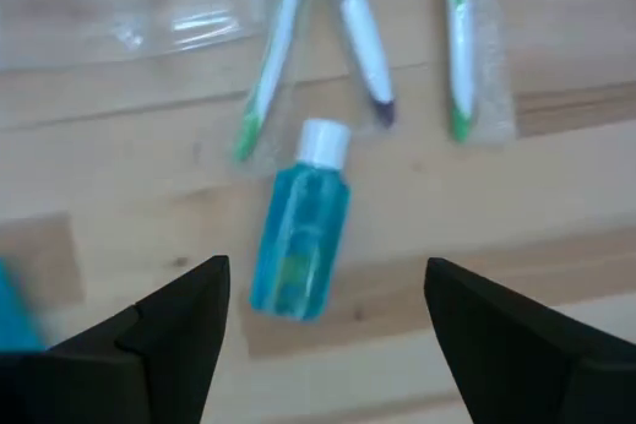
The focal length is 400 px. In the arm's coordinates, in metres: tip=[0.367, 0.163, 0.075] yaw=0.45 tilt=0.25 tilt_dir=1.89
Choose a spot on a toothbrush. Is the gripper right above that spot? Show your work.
Toothbrush: pixel (261, 97)
Where the gripper would land: (310, 230)
Gap right in the image ≈ -0.022 m
Gap up in the image ≈ 0.060 m
Image right, in the arm's axes = (cos(yaw), sin(yaw)) = (cos(0.45), sin(0.45)) = (0.900, 0.435)
Image up, in the arm's axes = (-sin(yaw), cos(yaw)) = (-0.435, 0.900)
Move = gap right × image right + gap up × image up = -0.022 × (0.900, 0.435) + 0.060 × (-0.435, 0.900) = (-0.046, 0.044) m
Target = tip + move = (0.367, 0.163) + (-0.046, 0.044) = (0.321, 0.207) m
Length of the move = √((-0.046)² + 0.044²) = 0.064 m
Lined up (within 0.02 m)? 0.064 ≥ 0.02, so no
